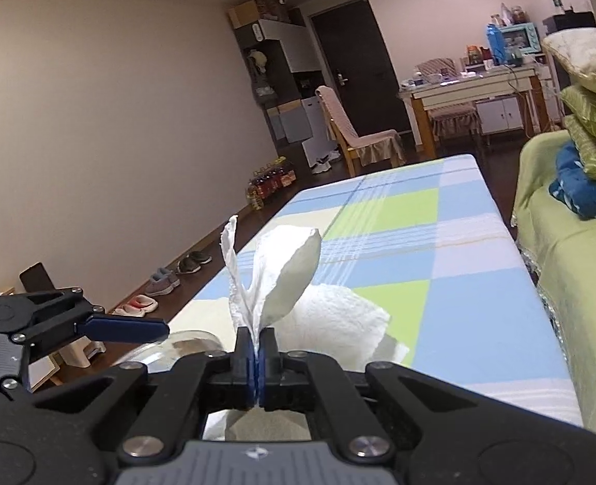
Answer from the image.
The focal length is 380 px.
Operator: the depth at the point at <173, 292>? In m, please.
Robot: about 2.66 m
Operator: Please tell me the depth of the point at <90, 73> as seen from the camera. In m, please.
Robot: about 2.61 m
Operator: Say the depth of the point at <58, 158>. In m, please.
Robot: about 2.32 m
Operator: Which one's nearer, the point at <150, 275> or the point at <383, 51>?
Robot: the point at <150, 275>
